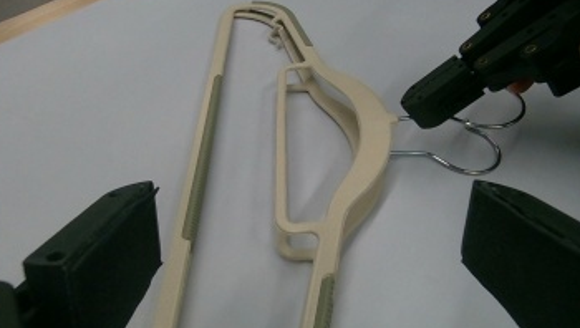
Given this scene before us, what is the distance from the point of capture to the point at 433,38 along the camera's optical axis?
13.65 inches

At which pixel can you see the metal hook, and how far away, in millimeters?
(479,133), 259 millimeters

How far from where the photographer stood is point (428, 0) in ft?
1.309

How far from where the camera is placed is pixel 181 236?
19.5cm

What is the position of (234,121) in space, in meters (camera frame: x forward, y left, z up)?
(0.266, 0.041, 0.031)

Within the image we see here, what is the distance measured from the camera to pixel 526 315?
0.077m

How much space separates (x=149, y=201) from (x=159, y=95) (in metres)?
0.220

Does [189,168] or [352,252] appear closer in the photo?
[352,252]

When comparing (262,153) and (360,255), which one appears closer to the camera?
(360,255)

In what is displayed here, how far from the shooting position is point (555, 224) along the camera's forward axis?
0.072 m

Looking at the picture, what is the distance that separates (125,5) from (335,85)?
0.889ft

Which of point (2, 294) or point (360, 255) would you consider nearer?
point (2, 294)

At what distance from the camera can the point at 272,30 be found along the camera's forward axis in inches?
13.79

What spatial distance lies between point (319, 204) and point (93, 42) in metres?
0.279

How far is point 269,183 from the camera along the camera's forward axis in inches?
8.94

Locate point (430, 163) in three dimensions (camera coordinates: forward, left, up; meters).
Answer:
(0.241, -0.092, 0.000)

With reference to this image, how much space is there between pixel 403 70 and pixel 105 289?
296mm

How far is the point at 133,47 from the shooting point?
0.333m
